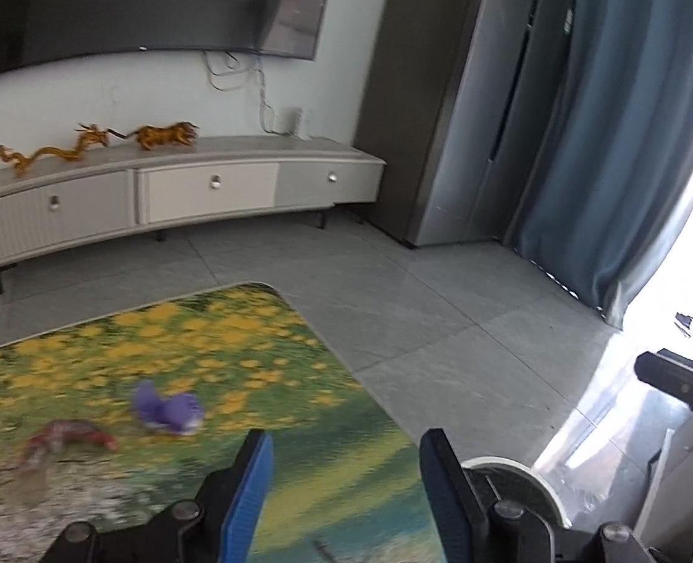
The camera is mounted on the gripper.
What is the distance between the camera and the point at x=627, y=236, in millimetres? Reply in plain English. The z-distance from the camera to the point at x=627, y=236 is 1595 millimetres.
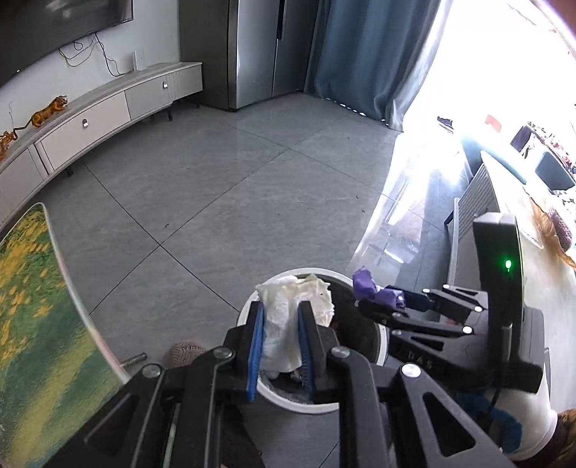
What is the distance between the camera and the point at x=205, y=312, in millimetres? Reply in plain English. The z-distance from the camera to the point at x=205, y=312 is 586 millimetres.
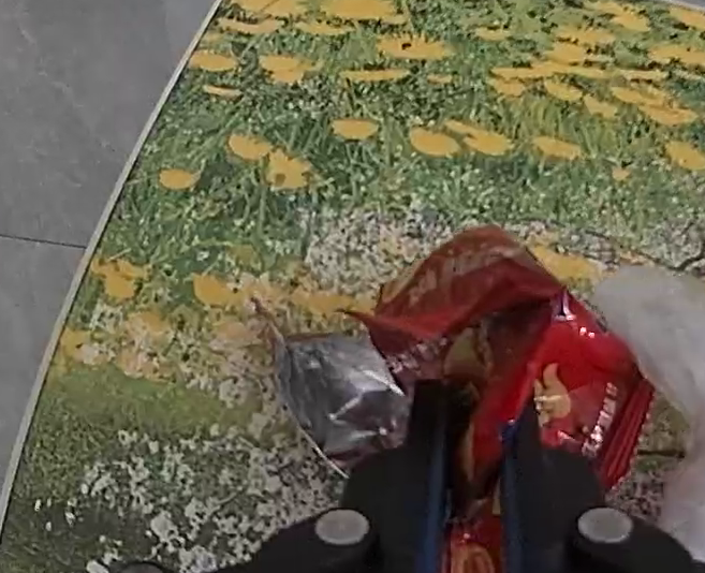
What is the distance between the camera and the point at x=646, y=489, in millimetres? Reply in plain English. The z-distance from the camera to the point at x=646, y=489 is 137 millimetres.
